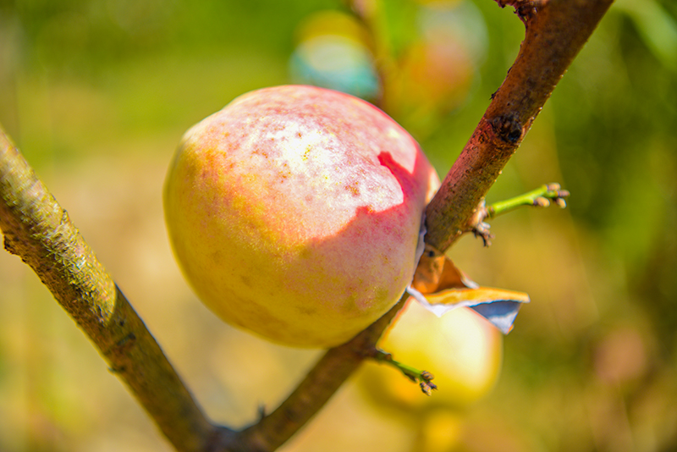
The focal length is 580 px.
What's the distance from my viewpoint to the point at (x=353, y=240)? around 139 millimetres
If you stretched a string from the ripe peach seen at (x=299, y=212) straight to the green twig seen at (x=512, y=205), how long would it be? around 58 millimetres
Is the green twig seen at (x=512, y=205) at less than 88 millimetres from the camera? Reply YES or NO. NO
